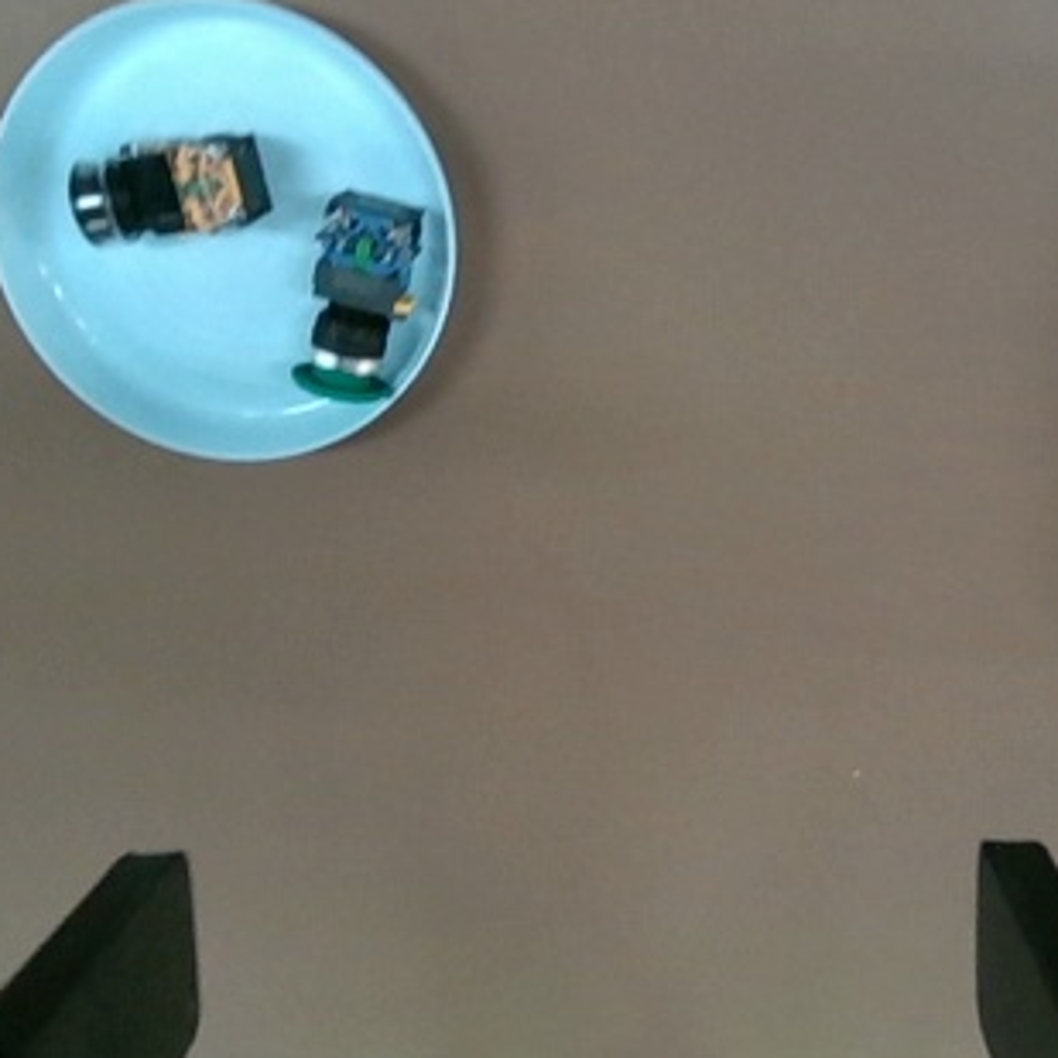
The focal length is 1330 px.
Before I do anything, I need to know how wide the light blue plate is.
Approximately 0.185 metres.
